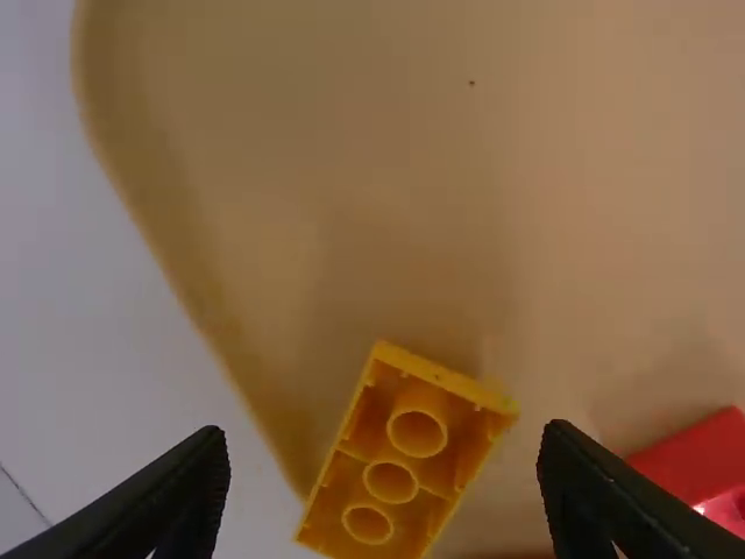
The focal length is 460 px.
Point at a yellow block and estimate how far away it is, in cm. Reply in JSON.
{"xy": [391, 460], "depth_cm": 10.3}
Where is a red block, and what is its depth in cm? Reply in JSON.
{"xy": [703, 466], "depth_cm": 10.0}
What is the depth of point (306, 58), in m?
0.10
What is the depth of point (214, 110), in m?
0.11
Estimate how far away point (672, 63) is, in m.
0.08
